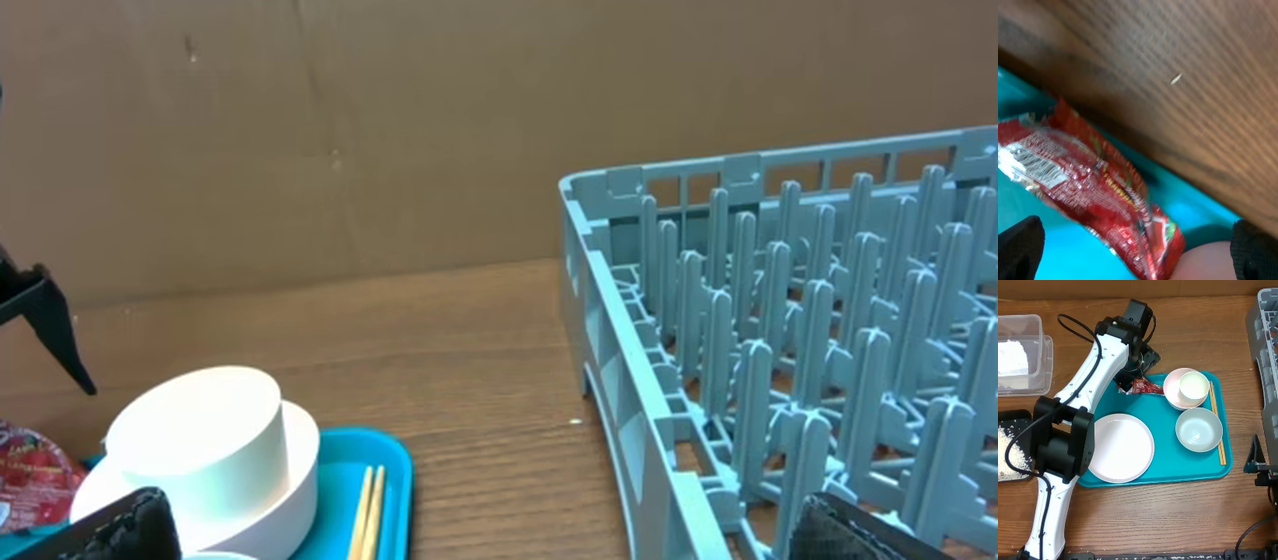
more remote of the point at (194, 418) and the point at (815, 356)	The point at (815, 356).
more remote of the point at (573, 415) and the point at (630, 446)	The point at (573, 415).
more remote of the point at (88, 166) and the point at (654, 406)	The point at (88, 166).
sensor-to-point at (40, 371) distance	53.9 cm.
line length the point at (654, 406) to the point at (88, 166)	58.3 cm.
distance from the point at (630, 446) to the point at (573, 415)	12.7 cm.
